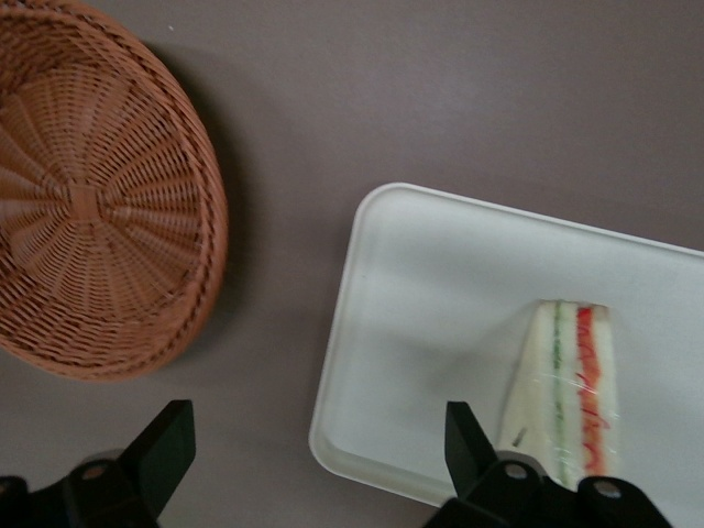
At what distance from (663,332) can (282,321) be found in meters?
0.296

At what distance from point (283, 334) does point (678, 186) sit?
0.316 m

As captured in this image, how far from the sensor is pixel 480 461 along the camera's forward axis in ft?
0.368

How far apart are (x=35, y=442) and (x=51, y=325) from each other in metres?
0.179

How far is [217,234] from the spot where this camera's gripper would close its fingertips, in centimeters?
17.5

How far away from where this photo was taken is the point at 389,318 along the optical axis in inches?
13.77

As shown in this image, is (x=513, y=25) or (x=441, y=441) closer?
(x=513, y=25)

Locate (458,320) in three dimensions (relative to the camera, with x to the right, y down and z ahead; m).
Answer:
(0.082, 0.040, 0.339)

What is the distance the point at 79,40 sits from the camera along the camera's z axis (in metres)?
0.299

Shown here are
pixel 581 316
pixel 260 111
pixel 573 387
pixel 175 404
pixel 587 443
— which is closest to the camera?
pixel 175 404

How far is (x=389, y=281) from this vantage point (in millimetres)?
342

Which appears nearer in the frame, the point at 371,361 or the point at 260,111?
the point at 260,111

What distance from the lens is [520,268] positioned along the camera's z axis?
0.320m

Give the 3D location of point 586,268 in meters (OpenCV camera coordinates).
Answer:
(0.169, -0.001, 0.310)

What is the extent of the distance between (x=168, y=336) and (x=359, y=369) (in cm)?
15.7

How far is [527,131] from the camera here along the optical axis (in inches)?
11.70

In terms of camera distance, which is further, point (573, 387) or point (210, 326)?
point (210, 326)

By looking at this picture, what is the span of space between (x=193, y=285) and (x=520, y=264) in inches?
9.62

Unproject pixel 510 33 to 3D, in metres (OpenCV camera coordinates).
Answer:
(0.105, -0.159, 0.285)

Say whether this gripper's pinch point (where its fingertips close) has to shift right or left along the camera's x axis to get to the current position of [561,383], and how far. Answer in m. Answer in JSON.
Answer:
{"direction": "right", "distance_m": 0.149}

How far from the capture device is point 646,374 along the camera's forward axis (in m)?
0.320

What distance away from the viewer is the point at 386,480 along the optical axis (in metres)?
0.386

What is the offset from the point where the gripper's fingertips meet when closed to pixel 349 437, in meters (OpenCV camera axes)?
(0.007, 0.099, 0.222)

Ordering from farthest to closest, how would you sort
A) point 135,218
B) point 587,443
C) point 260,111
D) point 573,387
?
point 135,218, point 260,111, point 573,387, point 587,443

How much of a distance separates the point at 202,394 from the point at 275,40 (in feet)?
1.037

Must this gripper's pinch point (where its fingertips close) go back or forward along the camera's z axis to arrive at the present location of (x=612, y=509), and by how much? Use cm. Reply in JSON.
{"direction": "back", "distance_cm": 7.5}

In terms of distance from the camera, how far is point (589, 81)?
28.3cm
